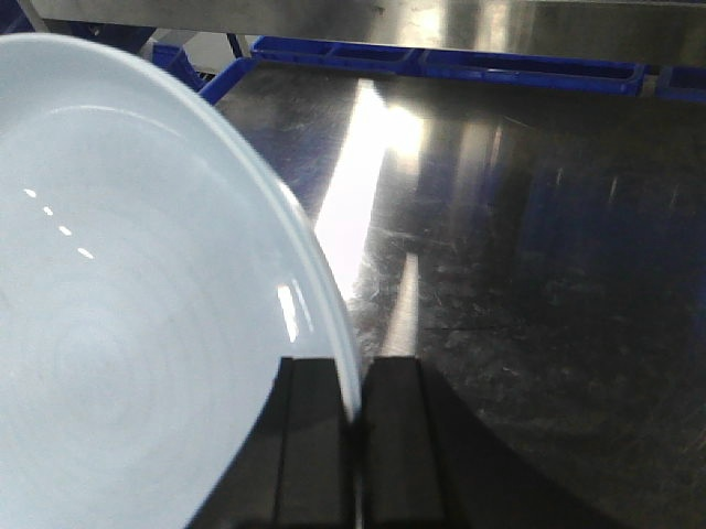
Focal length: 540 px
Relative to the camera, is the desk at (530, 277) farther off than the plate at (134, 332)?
yep
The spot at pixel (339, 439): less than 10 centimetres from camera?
yep
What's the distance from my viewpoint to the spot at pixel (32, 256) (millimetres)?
164
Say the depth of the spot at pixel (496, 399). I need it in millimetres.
357
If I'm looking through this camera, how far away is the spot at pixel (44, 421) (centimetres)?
16.7
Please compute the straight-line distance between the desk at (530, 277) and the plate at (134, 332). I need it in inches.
13.0
